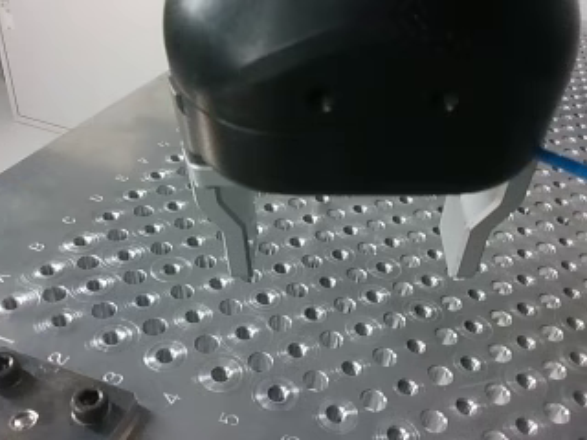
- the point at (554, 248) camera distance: 0.266 m
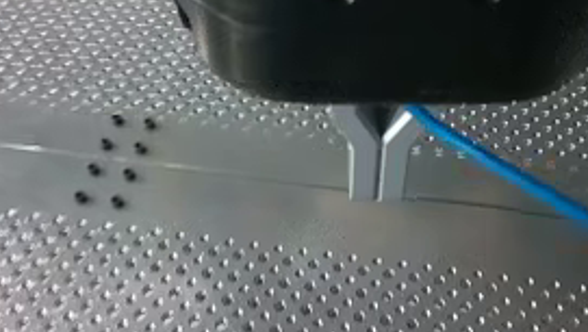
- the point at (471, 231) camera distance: 0.542 m
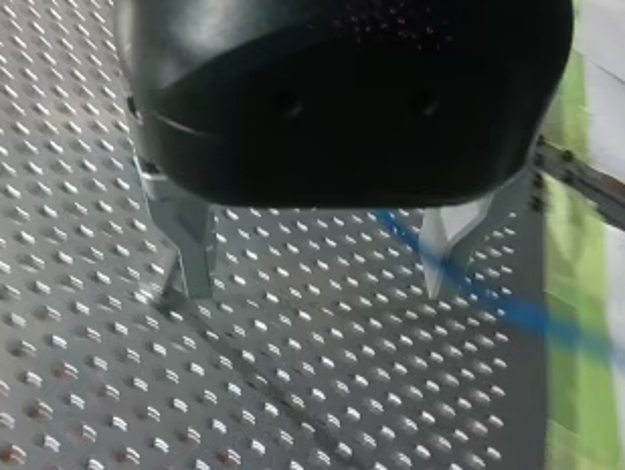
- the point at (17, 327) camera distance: 0.265 m
